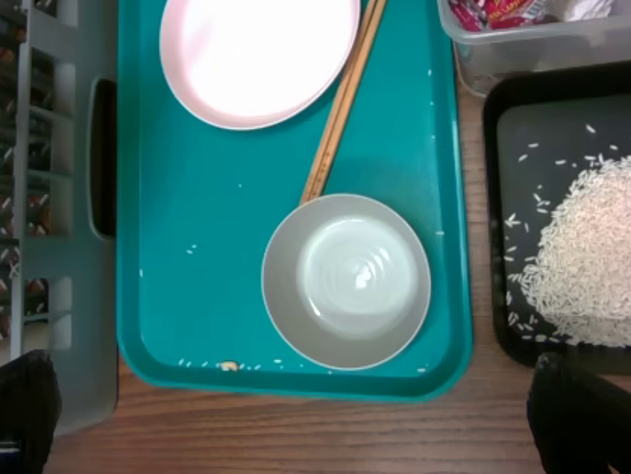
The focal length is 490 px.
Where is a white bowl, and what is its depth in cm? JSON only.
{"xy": [345, 263], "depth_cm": 38.2}
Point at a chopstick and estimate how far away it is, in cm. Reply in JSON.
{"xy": [348, 88], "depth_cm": 39.7}
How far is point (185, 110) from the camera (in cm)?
45.5
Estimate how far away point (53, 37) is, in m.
0.422
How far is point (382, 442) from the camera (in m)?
0.366
